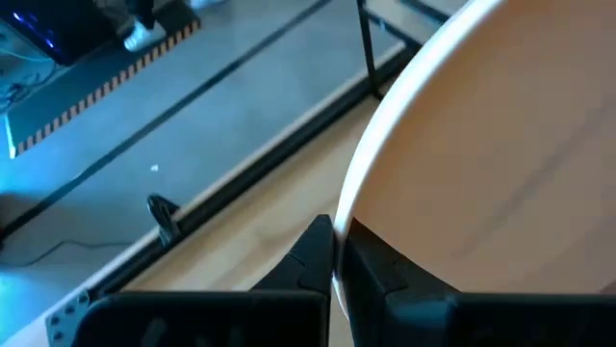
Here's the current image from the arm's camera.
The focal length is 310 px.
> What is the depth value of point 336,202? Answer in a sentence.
The distance from the camera to point 336,202 is 387 millimeters.
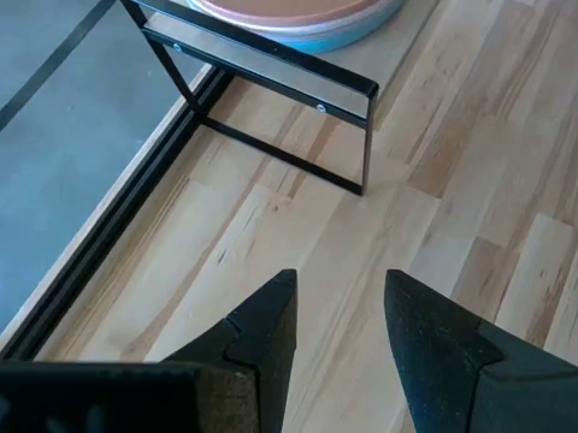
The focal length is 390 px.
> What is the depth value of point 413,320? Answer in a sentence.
The distance from the camera to point 413,320 is 83 millimeters.
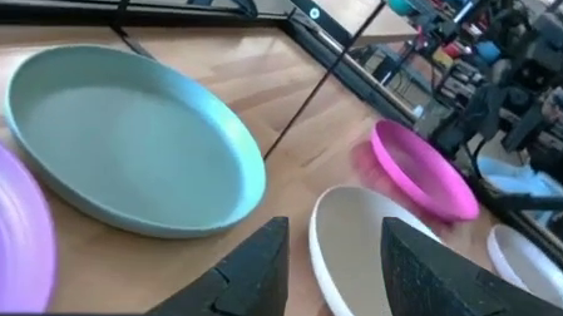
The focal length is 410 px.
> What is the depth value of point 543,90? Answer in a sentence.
The distance from the camera to point 543,90 is 498 millimeters.
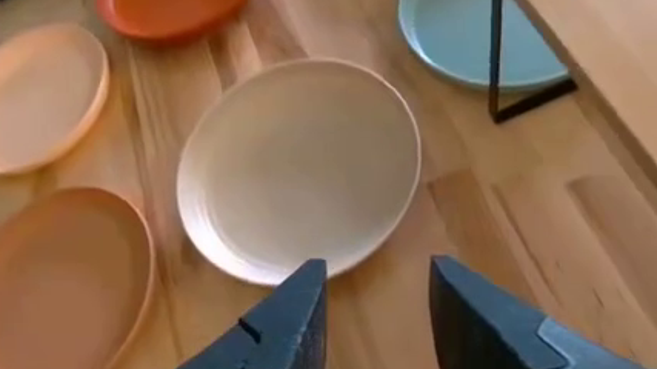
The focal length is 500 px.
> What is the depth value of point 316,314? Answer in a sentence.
The distance from the camera to point 316,314 is 80 millimeters.
